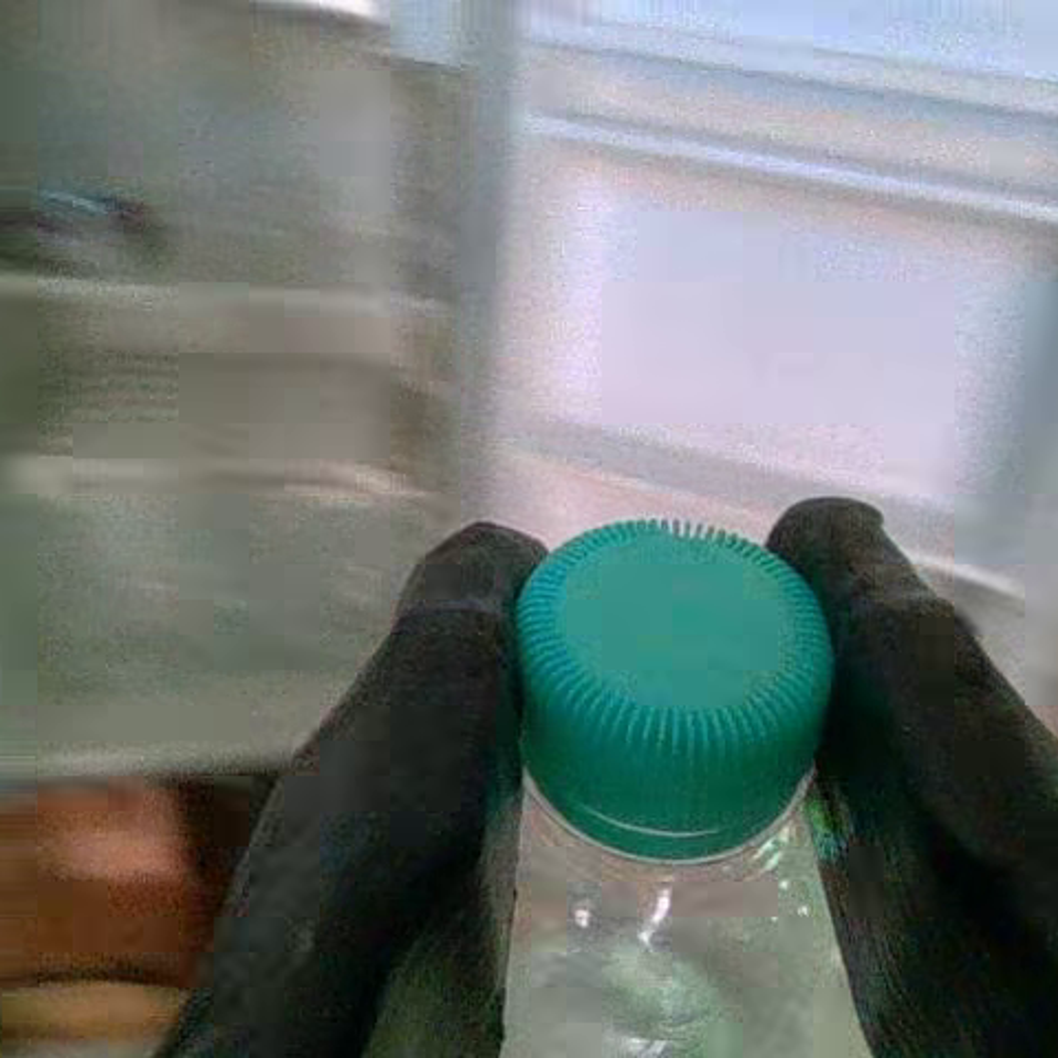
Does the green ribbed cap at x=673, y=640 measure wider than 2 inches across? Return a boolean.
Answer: False
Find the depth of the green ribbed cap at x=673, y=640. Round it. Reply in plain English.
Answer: I'd estimate 3 inches.
